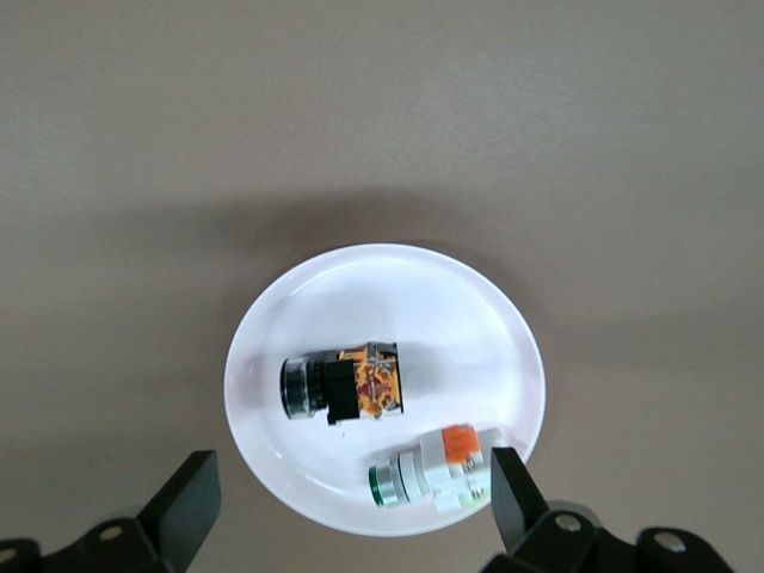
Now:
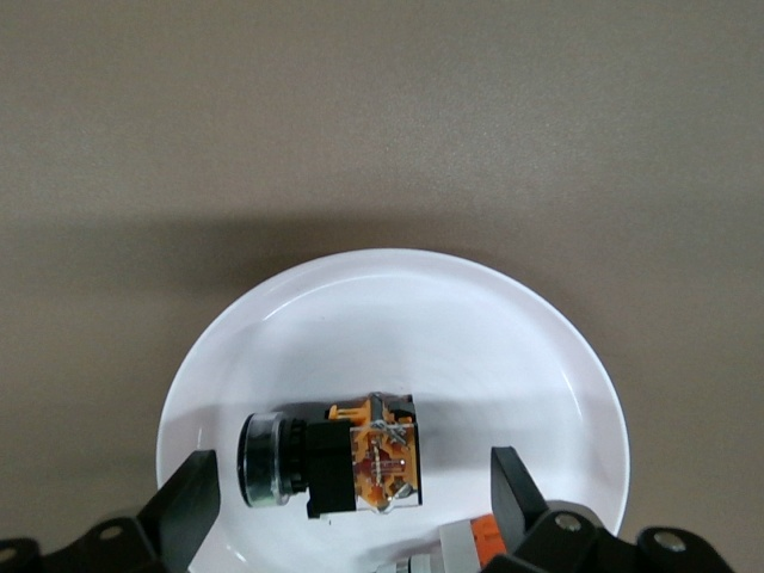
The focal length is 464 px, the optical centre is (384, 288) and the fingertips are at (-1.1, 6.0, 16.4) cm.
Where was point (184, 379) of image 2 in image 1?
[239, 337]
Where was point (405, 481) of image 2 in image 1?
[391, 398]
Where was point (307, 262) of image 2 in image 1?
[322, 253]
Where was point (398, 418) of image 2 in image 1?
[385, 357]
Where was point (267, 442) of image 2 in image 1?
[299, 375]
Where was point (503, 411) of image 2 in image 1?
[460, 353]
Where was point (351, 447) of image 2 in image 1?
[354, 376]
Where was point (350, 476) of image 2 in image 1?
[355, 395]
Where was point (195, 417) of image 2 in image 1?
[247, 362]
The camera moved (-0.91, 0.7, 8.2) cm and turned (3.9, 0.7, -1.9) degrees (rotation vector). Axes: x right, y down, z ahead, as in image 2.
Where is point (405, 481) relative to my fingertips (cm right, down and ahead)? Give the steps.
Same point in image 1: (391, 398)
Lens distortion: small
Without the rotation = (391, 398) rotated by (-3.9, -0.7, 1.9) degrees = (381, 432)
Disparity in y = 432 - 481 = -49 px
Pixels from centre = 432 - 288 = 144 px
Depth = (focal length * move down - pixels from centre * move ahead) / disparity = (464 * 0.7 - 144 * 8.2) / (-49) = (324.8 - 1180.8) / (-49) = -856 / (-49) = 17.5 cm
Right of the camera = (x - centre x) * depth / focal length = (405 - 384) * 17.5 / 464 = 0.8 cm
Down from the camera = (y - centre y) * depth / focal length = (481 - 288) * 17.5 / 464 = 7.3 cm
Offset = (right, down, depth) - fingertips = (0.8, 7.3, 17.5) - (-1.1, 6.0, 16.4) = (1.9, 1.3, 1.1) cm
Between the fingers? maybe
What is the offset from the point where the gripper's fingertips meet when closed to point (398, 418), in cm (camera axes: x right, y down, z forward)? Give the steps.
Same point in image 1: (385, 357)
Lens distortion: small
Without the rotation = (385, 357) rotated by (-3.9, -0.7, 1.9) degrees = (376, 390)
Disparity in y = 390 - 418 = -28 px
Pixels from centre = 390 - 288 = 102 px
Depth = (focal length * move down - pixels from centre * move ahead) / disparity = (464 * 0.7 - 102 * 8.2) / (-28) = (324.8 - 836.4) / (-28) = -511.6 / (-28) = 18.3 cm
Right of the camera = (x - centre x) * depth / focal length = (398 - 384) * 18.3 / 464 = 0.6 cm
Down from the camera = (y - centre y) * depth / focal length = (418 - 288) * 18.3 / 464 = 5.1 cm
Offset = (right, down, depth) - fingertips = (0.6, 5.1, 18.3) - (-1.1, 6.0, 16.4) = (1.7, -0.9, 1.9) cm
Between the fingers? no
